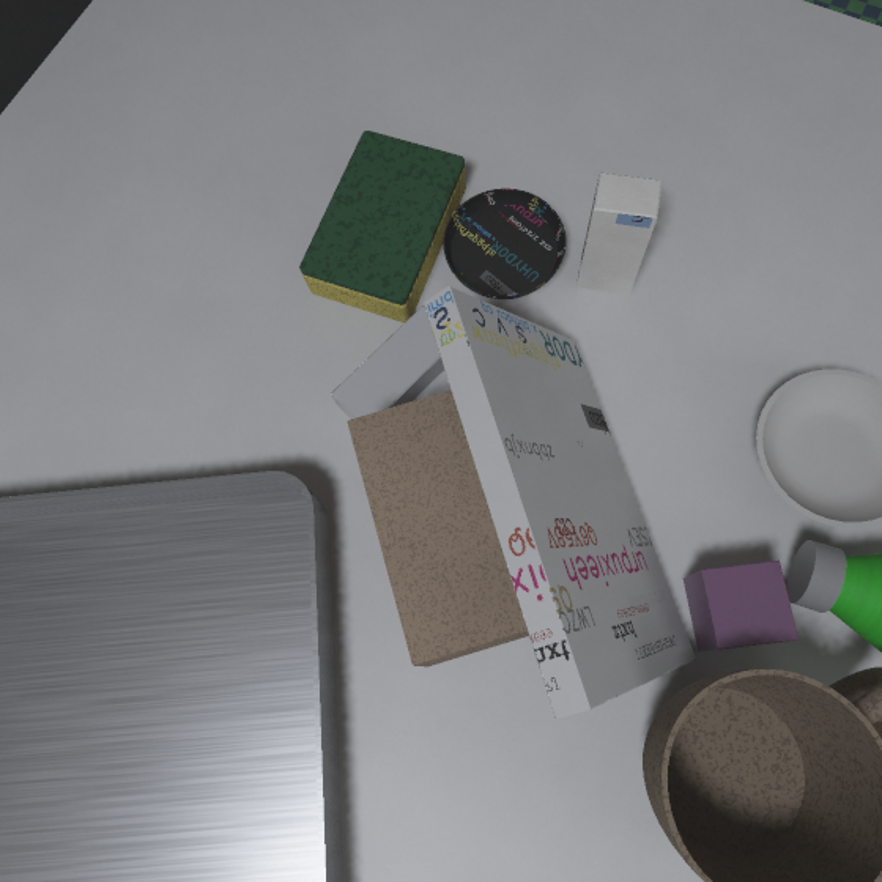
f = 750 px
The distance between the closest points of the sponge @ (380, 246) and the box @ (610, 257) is 7.7cm.
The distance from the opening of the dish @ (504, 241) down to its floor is 0.9cm.
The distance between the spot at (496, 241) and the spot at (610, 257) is 7.3cm.
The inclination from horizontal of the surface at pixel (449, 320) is 33°.
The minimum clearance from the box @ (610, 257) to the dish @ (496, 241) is 0.9cm.
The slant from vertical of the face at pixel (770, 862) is 9°.
